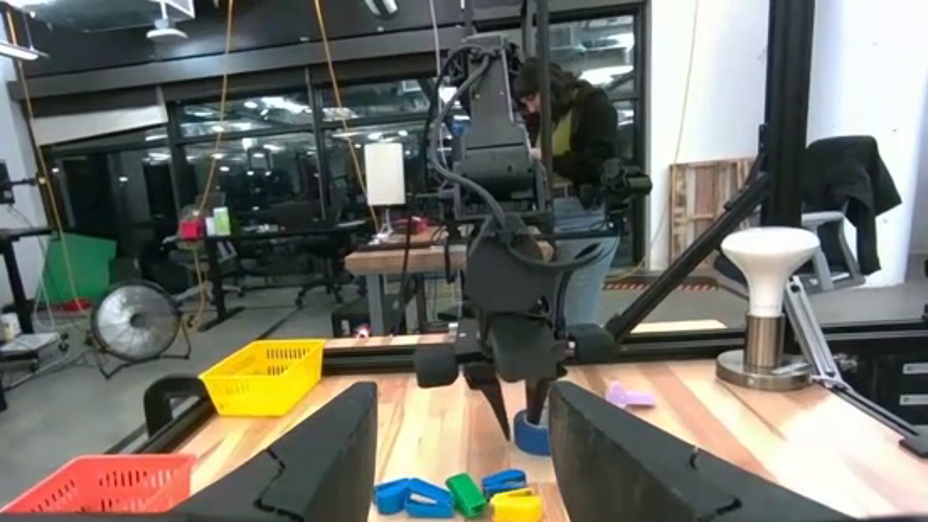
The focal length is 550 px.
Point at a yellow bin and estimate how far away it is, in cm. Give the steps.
Pixel: (256, 384)
Edges: (201, 378), (320, 378)
Span in the image = 320 - 201 = 119 px
Physical span ~ 15.5 cm
Depth = focal length * physical span / span in the image = 550 * 15.5 / 119 = 71.6 cm
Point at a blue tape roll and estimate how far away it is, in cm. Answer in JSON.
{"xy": [531, 435], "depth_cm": 52.6}
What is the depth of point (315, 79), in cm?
465.7
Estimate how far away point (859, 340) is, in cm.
70.1
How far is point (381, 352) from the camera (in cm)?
82.4
